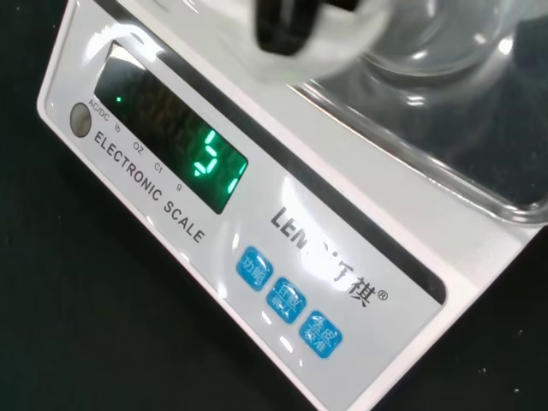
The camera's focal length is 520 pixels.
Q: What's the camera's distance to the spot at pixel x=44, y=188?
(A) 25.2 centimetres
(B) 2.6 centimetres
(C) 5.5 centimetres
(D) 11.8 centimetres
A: A
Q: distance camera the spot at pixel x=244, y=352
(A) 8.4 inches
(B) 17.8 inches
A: A
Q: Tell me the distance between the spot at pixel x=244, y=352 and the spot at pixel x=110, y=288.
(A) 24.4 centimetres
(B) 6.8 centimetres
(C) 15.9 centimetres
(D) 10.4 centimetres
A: B
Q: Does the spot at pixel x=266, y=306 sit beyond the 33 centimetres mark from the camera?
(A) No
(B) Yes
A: A
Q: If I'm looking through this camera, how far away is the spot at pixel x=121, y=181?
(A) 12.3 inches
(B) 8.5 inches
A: B
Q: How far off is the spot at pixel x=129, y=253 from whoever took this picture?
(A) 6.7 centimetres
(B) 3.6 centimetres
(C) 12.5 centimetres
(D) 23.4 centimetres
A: D
